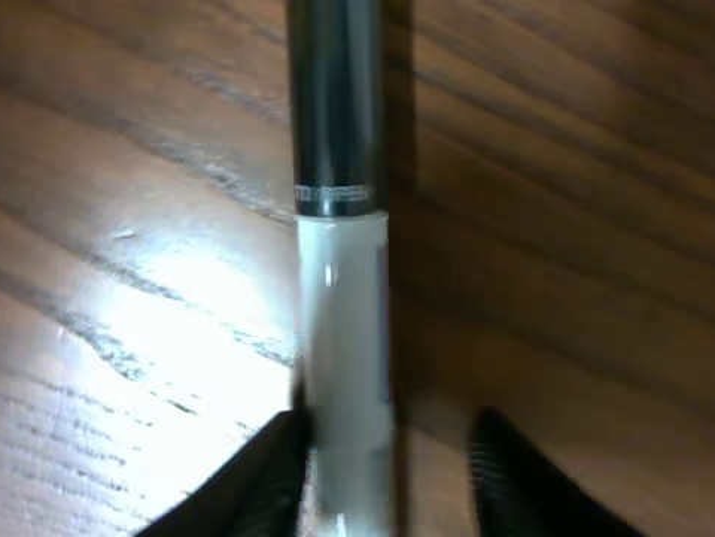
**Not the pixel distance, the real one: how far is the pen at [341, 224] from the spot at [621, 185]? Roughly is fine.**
5 cm

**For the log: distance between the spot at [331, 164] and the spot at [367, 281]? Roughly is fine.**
2 cm

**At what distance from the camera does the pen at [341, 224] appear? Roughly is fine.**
8 cm

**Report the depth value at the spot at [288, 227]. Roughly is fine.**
9 cm

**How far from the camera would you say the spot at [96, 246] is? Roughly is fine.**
9 cm

